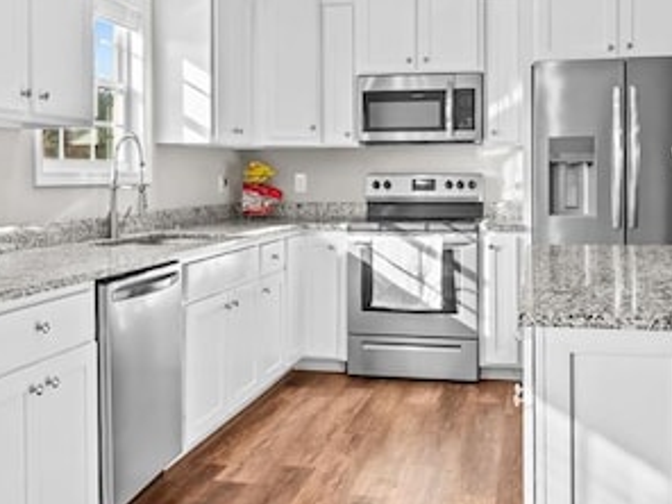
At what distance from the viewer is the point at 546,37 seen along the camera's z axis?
14.7 feet

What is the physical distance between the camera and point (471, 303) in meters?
4.64

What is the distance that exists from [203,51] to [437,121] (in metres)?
1.45

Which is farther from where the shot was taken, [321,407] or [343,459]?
[321,407]

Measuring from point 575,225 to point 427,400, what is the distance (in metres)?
1.23

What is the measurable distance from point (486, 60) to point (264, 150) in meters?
1.62

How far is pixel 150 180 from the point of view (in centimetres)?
425

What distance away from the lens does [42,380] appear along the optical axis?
2.35 m

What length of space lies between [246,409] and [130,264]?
1569 millimetres

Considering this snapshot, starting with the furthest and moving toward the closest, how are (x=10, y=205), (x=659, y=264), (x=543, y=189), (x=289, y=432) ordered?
(x=543, y=189) → (x=289, y=432) → (x=10, y=205) → (x=659, y=264)

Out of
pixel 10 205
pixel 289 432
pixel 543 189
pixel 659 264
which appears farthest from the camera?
pixel 543 189

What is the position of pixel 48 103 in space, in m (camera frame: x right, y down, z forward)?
(-0.99, -0.51, 2.81)

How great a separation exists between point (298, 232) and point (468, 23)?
1.60m

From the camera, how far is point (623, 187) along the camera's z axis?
4359mm

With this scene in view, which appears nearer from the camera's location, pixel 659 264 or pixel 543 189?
pixel 659 264

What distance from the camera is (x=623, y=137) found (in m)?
4.36

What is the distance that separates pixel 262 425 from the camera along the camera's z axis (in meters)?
3.94

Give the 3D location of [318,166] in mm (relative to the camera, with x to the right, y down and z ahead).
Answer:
(-111, -573, 5448)

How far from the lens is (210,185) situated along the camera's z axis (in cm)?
497

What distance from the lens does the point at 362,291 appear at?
4.75 m

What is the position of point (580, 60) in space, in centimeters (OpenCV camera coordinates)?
(134, -106, 443)

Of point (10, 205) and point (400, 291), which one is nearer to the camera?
point (10, 205)

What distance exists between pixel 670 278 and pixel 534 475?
76 cm
